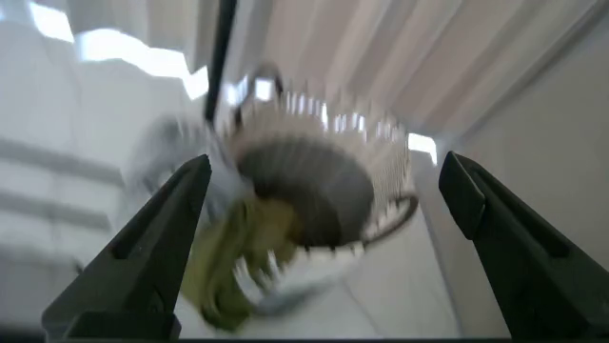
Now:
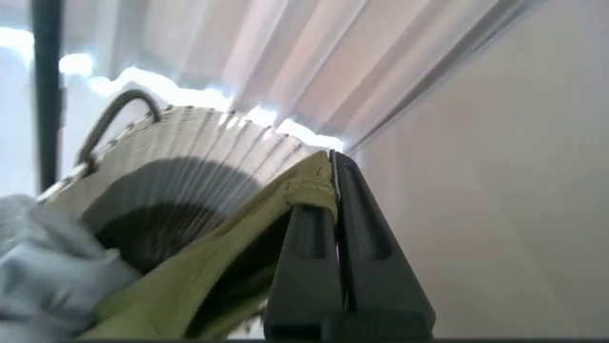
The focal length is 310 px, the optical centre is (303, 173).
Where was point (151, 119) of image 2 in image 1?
[277, 99]
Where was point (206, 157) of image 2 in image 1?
[314, 140]
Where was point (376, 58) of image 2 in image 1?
[474, 54]
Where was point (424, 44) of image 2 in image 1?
[529, 32]
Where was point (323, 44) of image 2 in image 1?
[417, 45]
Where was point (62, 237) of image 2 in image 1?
[226, 162]
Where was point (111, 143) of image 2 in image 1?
[252, 113]
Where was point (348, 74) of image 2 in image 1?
[444, 73]
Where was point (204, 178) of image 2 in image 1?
[311, 161]
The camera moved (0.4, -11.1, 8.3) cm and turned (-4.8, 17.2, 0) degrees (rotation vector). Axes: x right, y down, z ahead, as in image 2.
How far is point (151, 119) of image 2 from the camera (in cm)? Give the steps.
Match in image 1: (277, 99)
Lens distortion: small
Corrected for the turn = (277, 99) rotated by (4.8, -17.2, 0) degrees = (176, 64)
Disparity in y = 64 − 119 = -55 px
Pixels from centre = 64 − 173 = -109 px
Depth = (focal length × move down − pixels from centre × move ahead) ÷ disparity = (310 × (-11.1) − (-109) × 8.3) ÷ (-55) = (-3441 − (-904.7)) ÷ (-55) = -2536.3 ÷ (-55) = 46.1 cm
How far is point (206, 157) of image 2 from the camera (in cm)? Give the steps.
Match in image 1: (314, 140)
Lens distortion: small
Corrected for the turn = (314, 140) rotated by (4.8, -17.2, 0) degrees = (218, 112)
Disparity in y = 112 − 157 = -45 px
Pixels from centre = 112 − 173 = -61 px
Depth = (focal length × move down − pixels from centre × move ahead) ÷ disparity = (310 × (-11.1) − (-61) × 8.3) ÷ (-45) = (-3441 − (-506.3)) ÷ (-45) = -2934.7 ÷ (-45) = 65.2 cm
